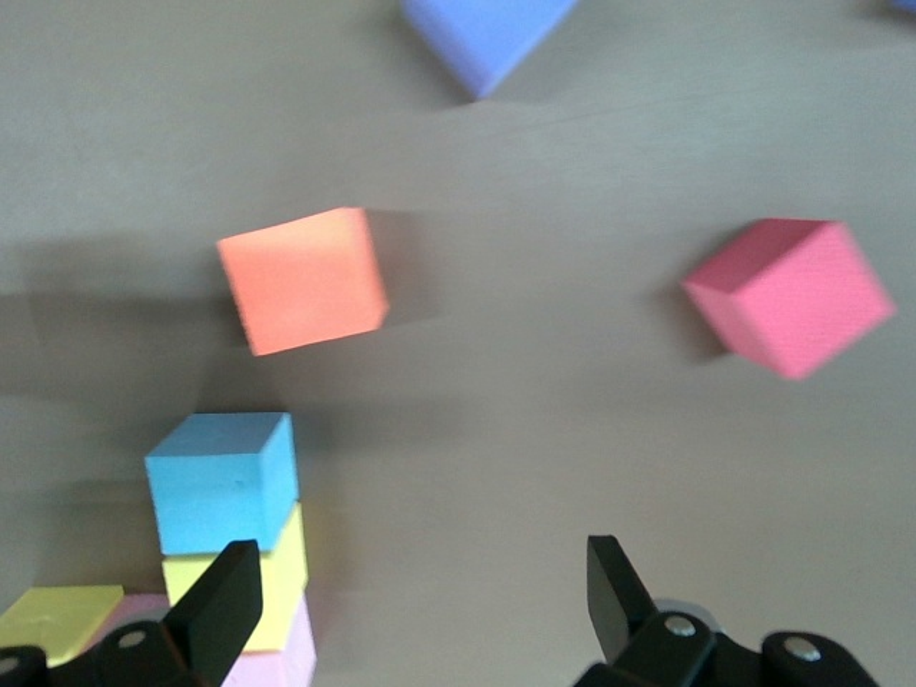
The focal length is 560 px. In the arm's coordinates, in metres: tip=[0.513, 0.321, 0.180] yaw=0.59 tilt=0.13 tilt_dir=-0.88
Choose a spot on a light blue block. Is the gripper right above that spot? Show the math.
Light blue block: pixel (223, 485)
Spot straight below the gripper: (436, 370)
Offset right in the image ≈ -0.112 m
Offset up in the image ≈ -0.044 m
Image right, in the arm's axes = (cos(yaw), sin(yaw)) = (cos(0.59), sin(0.59)) = (0.831, 0.556)
Image up, in the arm's axes = (-sin(yaw), cos(yaw)) = (-0.556, 0.831)
Move = offset right × image right + offset up × image up = -0.112 × (0.831, 0.556) + (-0.044) × (-0.556, 0.831) = (-0.069, -0.099) m
New position = tip + move = (0.513, 0.321) + (-0.069, -0.099) = (0.444, 0.222) m
Distance to move = √((-0.069)² + (-0.099)²) = 0.121 m
Lined up (within 0.02 m)? 0.121 ≥ 0.02, so no
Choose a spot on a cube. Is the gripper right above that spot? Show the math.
Cube: pixel (790, 294)
Spot straight below the gripper: (436, 370)
Offset right in the image ≈ 0.183 m
Offset up in the image ≈ 0.053 m
Image right, in the arm's axes = (cos(yaw), sin(yaw)) = (cos(0.59), sin(0.59)) = (0.831, 0.556)
Image up, in the arm's axes = (-sin(yaw), cos(yaw)) = (-0.556, 0.831)
Move = offset right × image right + offset up × image up = 0.183 × (0.831, 0.556) + 0.053 × (-0.556, 0.831) = (0.123, 0.146) m
New position = tip + move = (0.513, 0.321) + (0.123, 0.146) = (0.636, 0.467) m
Distance to move = √(0.123² + 0.146²) = 0.191 m
Lined up (within 0.02 m)? 0.191 ≥ 0.02, so no
